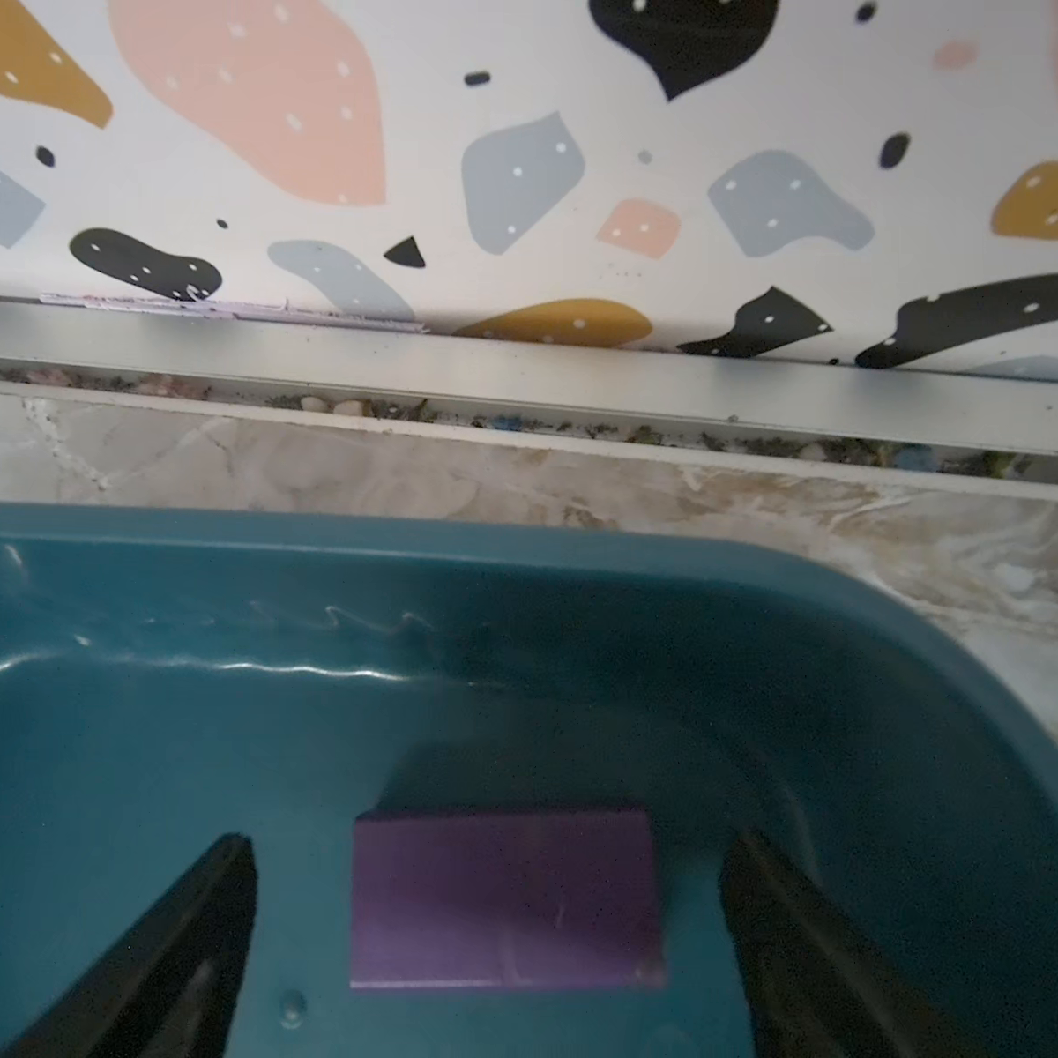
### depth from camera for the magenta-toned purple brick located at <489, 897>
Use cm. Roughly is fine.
12 cm

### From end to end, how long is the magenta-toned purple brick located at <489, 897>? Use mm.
61 mm

